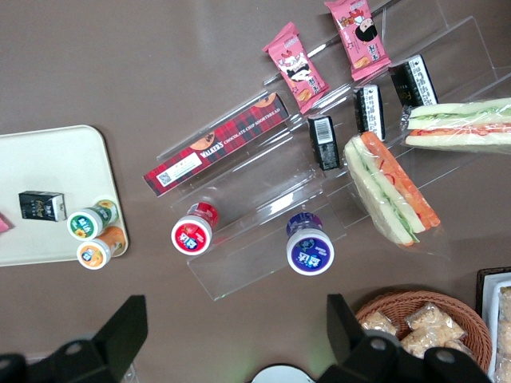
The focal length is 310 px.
(1) Which way, right or left, would I slide the gripper in a photo edit to move it away from the sandwich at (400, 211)?
A. right
B. left
Solution: B
(2) From the camera's perspective, should a hand pushing the sandwich sideways toward the gripper start on its right or left side?
A. left
B. right
Solution: B
